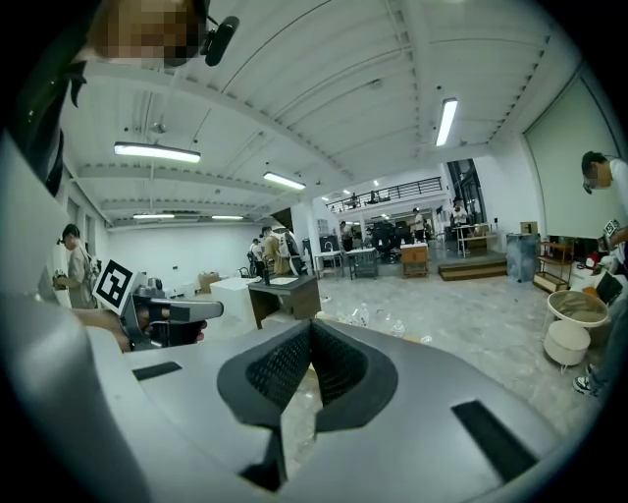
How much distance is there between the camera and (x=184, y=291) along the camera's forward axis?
4.122 m

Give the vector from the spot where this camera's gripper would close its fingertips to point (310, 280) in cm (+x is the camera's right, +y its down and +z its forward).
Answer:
(-3.0, 29.7, 151.0)

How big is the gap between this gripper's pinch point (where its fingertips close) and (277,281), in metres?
1.688

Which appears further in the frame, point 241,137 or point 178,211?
point 178,211

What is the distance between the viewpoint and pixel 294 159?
2.675 m

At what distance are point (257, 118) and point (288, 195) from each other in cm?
323.7

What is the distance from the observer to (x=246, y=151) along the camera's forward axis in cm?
213.2

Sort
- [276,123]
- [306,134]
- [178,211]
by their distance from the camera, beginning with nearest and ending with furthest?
1. [276,123]
2. [306,134]
3. [178,211]

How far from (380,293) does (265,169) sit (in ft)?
11.244

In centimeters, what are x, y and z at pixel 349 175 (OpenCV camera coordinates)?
(96.6, -197.8, 369.7)

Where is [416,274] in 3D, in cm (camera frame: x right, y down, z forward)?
(244.5, 61.4, 309.9)

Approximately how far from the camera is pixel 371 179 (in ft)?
11.456

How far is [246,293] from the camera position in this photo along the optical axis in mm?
2298

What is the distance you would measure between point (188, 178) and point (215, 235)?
3337mm

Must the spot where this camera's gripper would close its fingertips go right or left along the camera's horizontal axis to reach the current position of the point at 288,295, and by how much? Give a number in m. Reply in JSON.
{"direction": "left", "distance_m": 0.234}

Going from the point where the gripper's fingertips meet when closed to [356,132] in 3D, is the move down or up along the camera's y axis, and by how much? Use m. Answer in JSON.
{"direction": "up", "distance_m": 1.974}

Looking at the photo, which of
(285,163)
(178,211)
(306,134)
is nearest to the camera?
(306,134)

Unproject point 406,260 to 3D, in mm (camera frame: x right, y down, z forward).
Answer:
(2069, 268, 2988)

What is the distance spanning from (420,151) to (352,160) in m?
1.578

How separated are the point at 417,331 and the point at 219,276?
5829 millimetres

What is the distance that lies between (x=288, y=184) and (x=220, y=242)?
3935 millimetres

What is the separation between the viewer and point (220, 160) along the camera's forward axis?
2161 mm

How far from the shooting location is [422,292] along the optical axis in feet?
7.200

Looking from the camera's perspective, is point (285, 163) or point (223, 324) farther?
point (285, 163)

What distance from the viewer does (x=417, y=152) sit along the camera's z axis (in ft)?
8.431

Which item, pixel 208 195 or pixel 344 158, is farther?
pixel 208 195

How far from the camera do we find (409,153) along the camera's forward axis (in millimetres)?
2641
